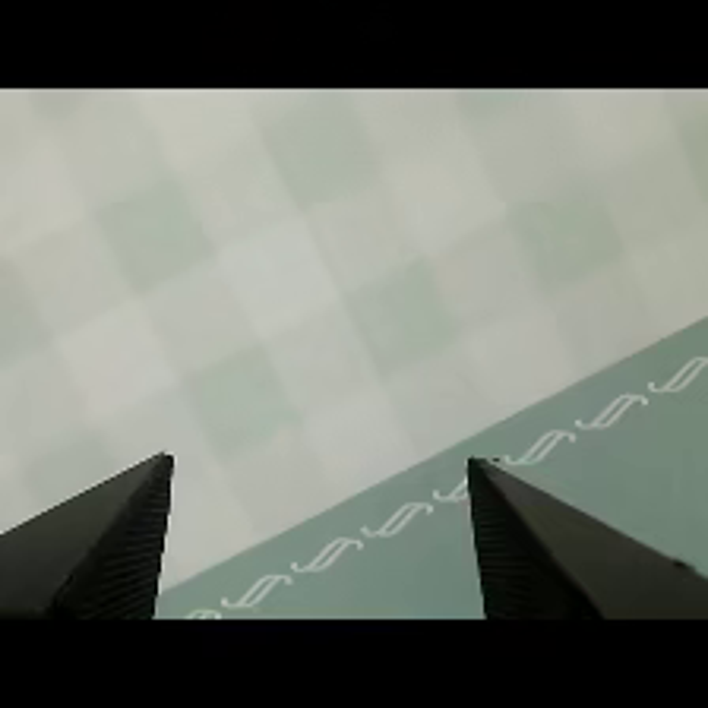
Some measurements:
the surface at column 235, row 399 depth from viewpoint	32.6 cm
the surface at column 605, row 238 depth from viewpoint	32.2 cm
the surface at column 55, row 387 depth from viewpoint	32.2 cm
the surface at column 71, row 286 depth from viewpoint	31.8 cm
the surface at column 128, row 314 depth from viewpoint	32.0 cm
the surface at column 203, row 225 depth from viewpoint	31.6 cm
